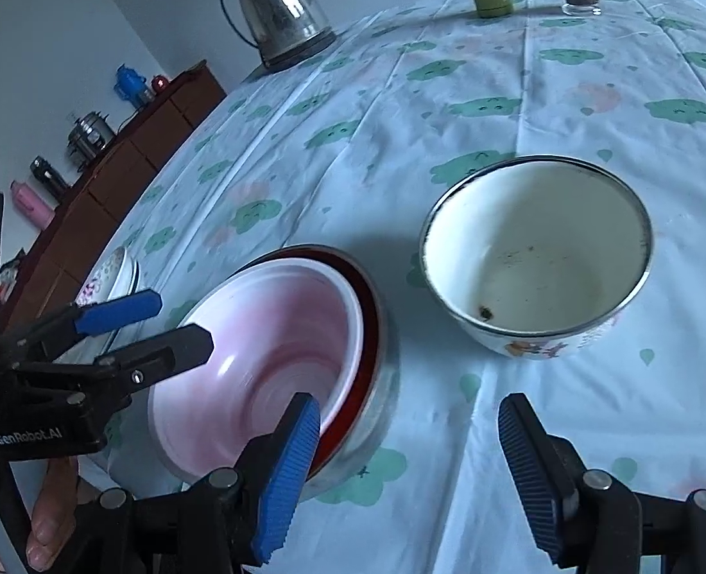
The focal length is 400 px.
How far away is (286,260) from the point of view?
0.197m

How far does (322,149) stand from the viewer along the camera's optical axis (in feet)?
1.261

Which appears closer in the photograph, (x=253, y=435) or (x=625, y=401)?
(x=625, y=401)

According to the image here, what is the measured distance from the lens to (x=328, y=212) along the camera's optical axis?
30.5 cm

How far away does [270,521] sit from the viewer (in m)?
0.072

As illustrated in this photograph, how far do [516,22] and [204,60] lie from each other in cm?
250.6

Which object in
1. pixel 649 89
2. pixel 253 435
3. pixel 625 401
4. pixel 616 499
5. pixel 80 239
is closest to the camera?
pixel 616 499

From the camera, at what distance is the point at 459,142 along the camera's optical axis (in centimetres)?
29.3

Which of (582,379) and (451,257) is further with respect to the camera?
(451,257)

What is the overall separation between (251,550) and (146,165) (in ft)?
7.872

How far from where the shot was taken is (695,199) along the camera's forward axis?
16.7cm

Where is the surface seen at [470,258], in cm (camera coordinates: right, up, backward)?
(6.3, 1.6, -20.5)

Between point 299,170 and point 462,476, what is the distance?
0.317 m

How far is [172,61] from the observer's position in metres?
2.314

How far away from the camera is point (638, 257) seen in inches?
5.10

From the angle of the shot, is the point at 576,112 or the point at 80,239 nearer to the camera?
the point at 576,112

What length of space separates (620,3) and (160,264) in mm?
721

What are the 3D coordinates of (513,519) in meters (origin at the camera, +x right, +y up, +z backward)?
(0.064, -0.097, -0.132)

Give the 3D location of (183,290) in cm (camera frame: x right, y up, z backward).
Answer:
(-16.3, -0.2, -35.4)

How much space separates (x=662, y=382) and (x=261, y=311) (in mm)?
204

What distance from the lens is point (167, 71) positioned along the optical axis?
240.0 cm

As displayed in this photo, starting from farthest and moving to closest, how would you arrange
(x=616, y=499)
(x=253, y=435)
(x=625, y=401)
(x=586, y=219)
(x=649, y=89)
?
(x=649, y=89), (x=253, y=435), (x=586, y=219), (x=625, y=401), (x=616, y=499)

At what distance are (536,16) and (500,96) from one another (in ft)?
0.847
